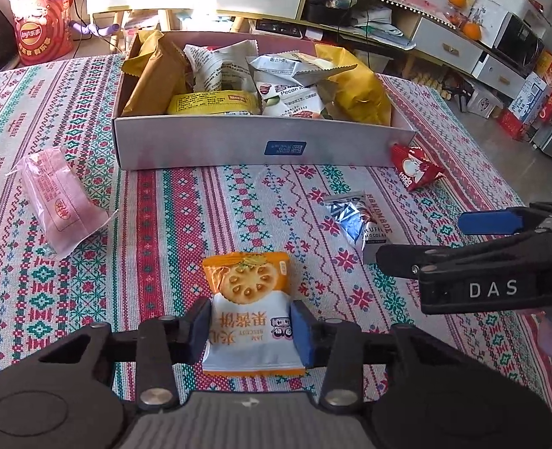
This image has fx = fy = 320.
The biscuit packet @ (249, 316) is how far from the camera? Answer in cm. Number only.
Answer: 13.9
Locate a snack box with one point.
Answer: (217, 145)
